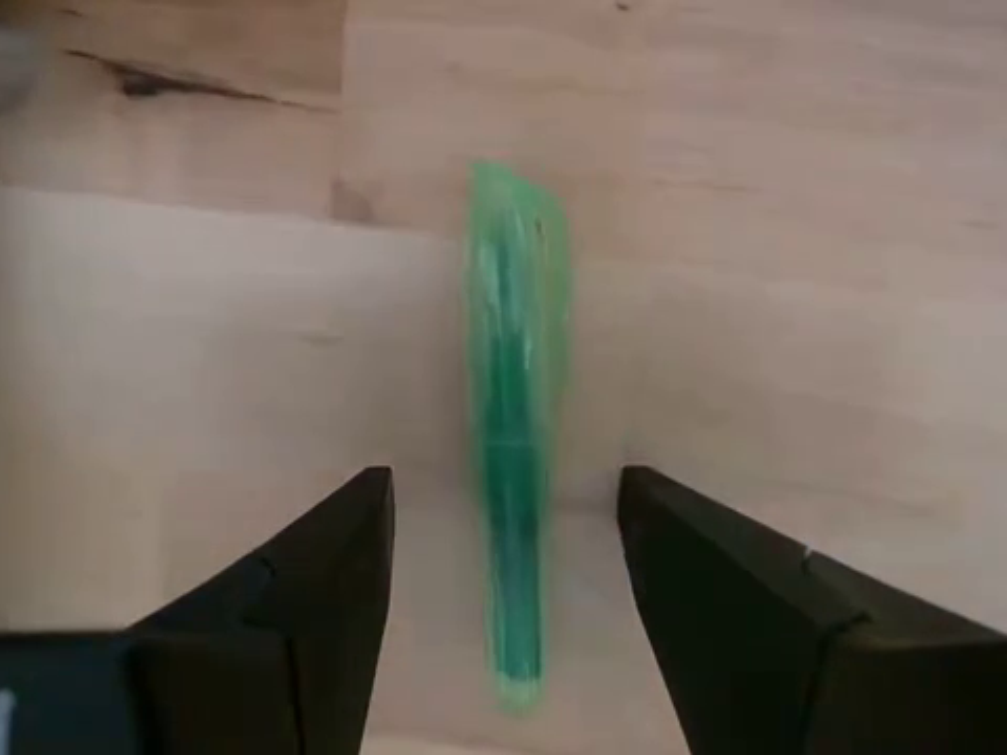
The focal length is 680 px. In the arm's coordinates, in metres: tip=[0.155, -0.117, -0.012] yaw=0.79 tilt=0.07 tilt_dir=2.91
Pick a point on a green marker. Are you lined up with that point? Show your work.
Green marker: pixel (506, 420)
Where the gripper would land: (511, 490)
Error right in the picture ≈ -0.001 m
Error up in the picture ≈ 0.012 m
Picture right, in the arm's axes = (cos(yaw), sin(yaw)) = (cos(0.79), sin(0.79)) = (0.704, 0.710)
Picture up, in the arm's axes = (-sin(yaw), cos(yaw)) = (-0.710, 0.704)
Move = error right · picture right + error up · picture up = -0.001 · (0.704, 0.710) + 0.012 · (-0.710, 0.704) = (-0.009, 0.008) m
New position = tip + move = (0.155, -0.117) + (-0.009, 0.008) = (0.146, -0.109) m
Distance to move = √((-0.009)² + 0.008²) = 0.012 m
Lined up (within 0.02 m)? 0.012 < 0.02, so yes
